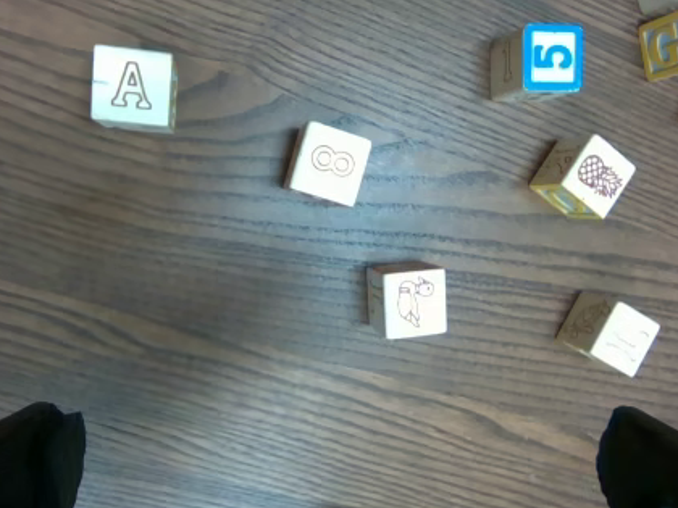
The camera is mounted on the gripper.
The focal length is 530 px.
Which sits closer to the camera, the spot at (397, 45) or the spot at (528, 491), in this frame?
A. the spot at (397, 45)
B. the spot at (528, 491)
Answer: A.
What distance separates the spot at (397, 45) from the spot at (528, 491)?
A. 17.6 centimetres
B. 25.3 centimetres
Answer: B.
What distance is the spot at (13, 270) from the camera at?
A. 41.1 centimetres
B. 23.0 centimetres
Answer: B.
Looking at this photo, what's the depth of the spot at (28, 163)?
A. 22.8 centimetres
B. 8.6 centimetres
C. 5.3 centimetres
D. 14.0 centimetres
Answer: A.
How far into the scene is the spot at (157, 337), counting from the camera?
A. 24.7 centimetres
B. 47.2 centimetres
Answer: A.
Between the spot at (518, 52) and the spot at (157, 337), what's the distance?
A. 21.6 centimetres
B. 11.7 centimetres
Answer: A.
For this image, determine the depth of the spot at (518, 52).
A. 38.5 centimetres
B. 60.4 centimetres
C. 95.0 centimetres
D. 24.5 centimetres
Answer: D.
